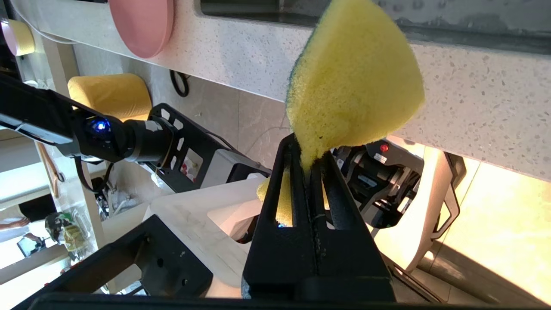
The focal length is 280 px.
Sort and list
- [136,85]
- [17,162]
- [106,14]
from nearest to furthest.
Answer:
[106,14]
[136,85]
[17,162]

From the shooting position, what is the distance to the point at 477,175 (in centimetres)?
103.0

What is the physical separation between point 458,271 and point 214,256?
4.149 ft

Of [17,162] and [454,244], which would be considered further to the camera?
[17,162]

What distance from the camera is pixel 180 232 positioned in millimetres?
269

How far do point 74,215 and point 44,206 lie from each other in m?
2.12

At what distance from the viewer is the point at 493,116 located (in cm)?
25.0

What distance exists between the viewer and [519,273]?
39.99 inches

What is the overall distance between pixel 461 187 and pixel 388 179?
31.5 centimetres

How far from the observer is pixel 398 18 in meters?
0.45

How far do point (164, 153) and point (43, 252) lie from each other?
375.4 cm

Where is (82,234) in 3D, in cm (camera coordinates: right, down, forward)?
(-97.9, 40.3, 138.7)

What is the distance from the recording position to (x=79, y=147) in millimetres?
445

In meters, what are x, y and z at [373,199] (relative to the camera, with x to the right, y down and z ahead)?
(0.339, 0.156, 0.975)

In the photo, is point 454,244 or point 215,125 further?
point 215,125

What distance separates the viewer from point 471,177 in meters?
1.04

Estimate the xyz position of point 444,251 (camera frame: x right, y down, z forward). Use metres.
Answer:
(0.708, 0.408, 1.161)

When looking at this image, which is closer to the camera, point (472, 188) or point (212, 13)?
point (212, 13)

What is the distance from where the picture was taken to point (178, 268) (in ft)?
0.81

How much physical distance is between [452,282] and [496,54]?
4.122 ft

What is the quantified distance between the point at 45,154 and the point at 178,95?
34.41 inches

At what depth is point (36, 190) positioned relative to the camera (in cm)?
275.9

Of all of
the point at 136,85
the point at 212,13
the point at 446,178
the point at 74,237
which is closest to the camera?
the point at 212,13
